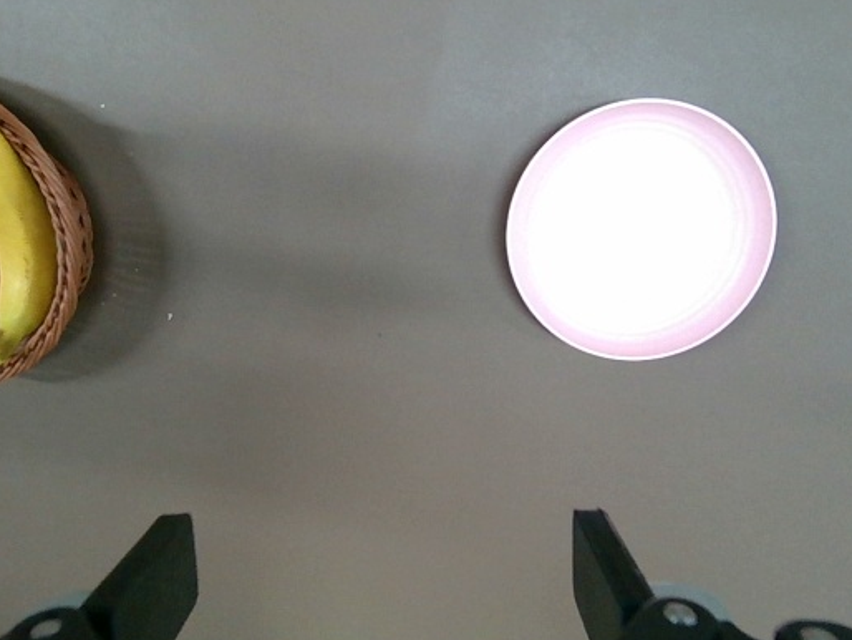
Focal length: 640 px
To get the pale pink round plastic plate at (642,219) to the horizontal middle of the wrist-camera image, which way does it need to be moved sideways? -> left
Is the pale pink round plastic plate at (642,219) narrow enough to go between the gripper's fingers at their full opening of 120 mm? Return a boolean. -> False
